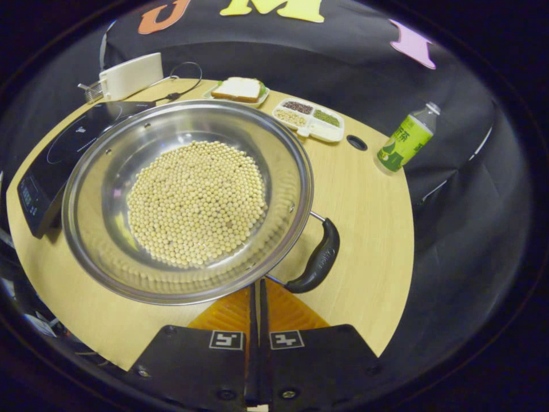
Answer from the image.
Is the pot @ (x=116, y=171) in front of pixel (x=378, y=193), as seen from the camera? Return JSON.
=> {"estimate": true}
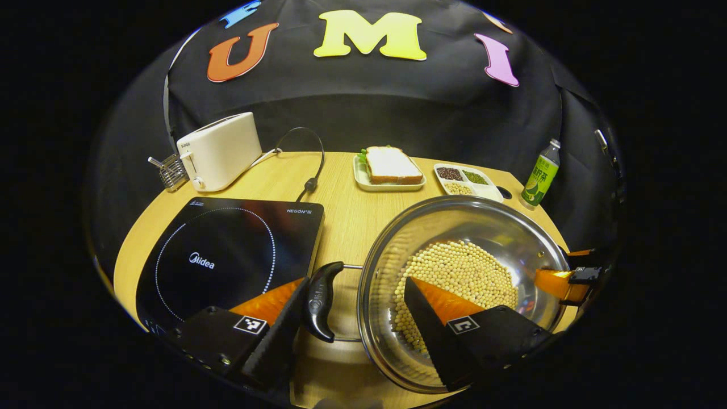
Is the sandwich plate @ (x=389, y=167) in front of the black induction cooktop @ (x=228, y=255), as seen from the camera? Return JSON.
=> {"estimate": false}
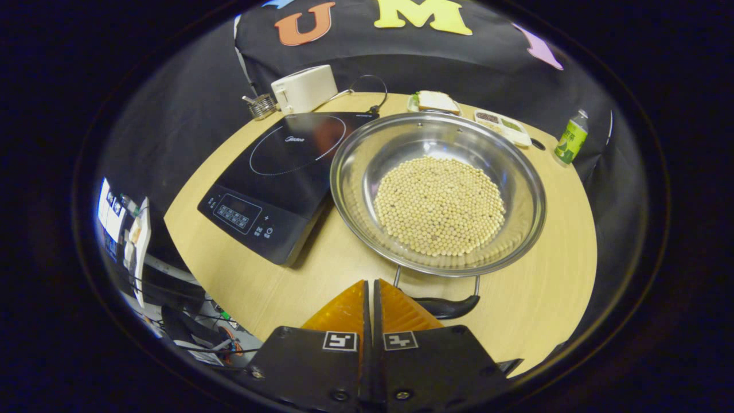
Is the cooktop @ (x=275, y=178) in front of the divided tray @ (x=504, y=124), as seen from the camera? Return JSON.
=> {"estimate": true}
